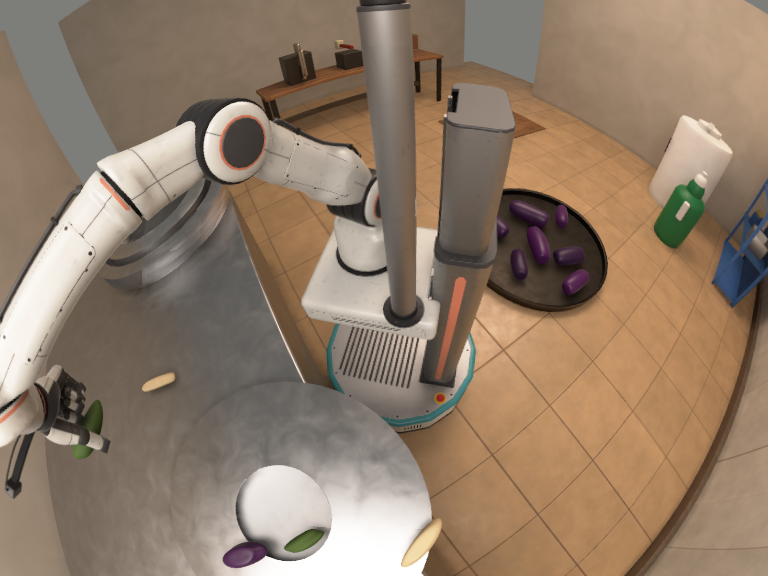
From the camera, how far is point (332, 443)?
530 mm

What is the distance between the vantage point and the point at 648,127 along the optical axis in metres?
2.25

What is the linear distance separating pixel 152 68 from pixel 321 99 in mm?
2332

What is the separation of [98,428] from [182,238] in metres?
0.66

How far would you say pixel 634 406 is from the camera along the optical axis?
1189mm

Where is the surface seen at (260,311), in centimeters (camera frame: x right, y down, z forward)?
(-31.7, 6.0, 74.7)

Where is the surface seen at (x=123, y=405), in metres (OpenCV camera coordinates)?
(-0.728, 0.328, 0.599)

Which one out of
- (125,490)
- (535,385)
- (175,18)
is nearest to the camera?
(125,490)

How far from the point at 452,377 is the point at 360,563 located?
2.707 ft

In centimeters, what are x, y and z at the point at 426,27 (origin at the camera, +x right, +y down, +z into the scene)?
(65.2, -399.8, 351.3)

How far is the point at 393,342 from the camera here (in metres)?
1.28

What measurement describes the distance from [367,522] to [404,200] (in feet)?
1.76

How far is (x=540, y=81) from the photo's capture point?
3225 millimetres

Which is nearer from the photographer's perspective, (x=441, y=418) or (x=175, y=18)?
(x=441, y=418)

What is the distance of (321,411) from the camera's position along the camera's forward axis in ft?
1.87

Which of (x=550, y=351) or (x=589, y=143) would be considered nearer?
(x=550, y=351)

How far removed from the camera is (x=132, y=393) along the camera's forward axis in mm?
620

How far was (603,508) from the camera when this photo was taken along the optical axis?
93.2 cm

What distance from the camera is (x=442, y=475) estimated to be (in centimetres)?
116.4

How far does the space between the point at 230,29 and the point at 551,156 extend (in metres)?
3.83

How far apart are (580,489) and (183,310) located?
5.778ft

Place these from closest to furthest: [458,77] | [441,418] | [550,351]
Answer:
[441,418] < [550,351] < [458,77]

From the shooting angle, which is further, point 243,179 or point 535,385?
point 535,385
